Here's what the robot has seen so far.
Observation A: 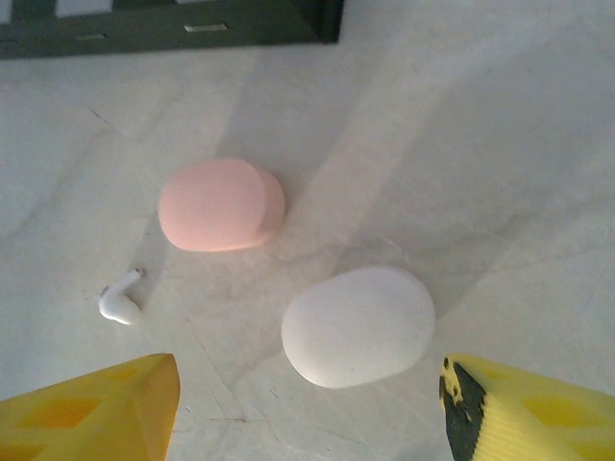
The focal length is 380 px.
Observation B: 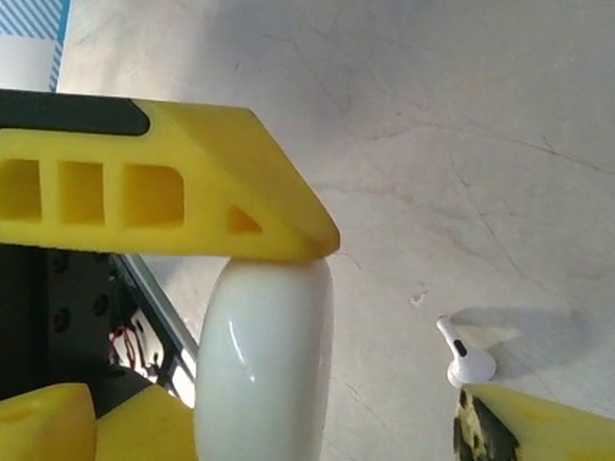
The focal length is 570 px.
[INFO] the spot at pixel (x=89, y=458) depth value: 4 inches
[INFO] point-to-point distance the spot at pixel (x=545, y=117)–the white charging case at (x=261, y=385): 7 inches
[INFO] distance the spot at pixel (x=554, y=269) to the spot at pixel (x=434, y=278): 2 inches
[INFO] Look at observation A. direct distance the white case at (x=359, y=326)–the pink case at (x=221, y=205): 3 inches
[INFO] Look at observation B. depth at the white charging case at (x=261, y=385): 3 inches
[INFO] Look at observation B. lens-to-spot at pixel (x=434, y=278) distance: 11 inches
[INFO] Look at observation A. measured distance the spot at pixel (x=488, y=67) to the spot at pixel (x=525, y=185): 2 inches
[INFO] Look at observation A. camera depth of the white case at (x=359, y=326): 5 inches
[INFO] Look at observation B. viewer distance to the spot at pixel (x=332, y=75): 12 inches
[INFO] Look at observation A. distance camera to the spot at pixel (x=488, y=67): 6 inches
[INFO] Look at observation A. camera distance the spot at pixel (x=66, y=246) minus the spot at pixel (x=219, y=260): 2 inches
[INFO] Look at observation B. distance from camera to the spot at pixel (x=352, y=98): 12 inches
